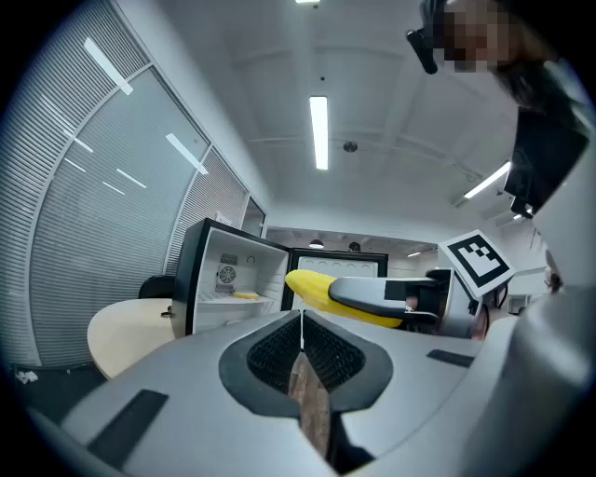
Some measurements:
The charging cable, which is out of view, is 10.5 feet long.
Q: How much farther away does the ceiling strip lights at (318, 133) sit than pixel (195, 306) (millimetres)? Reply in plain English.
A: The ceiling strip lights at (318, 133) are more remote from the camera than pixel (195, 306) by 1273 mm.
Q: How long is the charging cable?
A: The charging cable is 10.5 feet long.
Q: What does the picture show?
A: A wide-angle view over a gripper shows a small open fridge, a yellow object near a second gripper, and an indoor room with bright ceiling lights.
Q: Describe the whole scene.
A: A grey gripper with dark textured pads fills the foreground, with a long yellow object and another gripper carrying a black-and-white marker just beyond it. A small black and white fridge stands open behind them, beside a pale rounded table. The room has a ribbed partition on the left and a white ceiling with long strip lights.
Q: What's the distance from my viewpoint to pixel (391, 221) (millimetres)? Reply in plain English.
A: In this image, the depth of pixel (391, 221) is roughly 2832 mm.
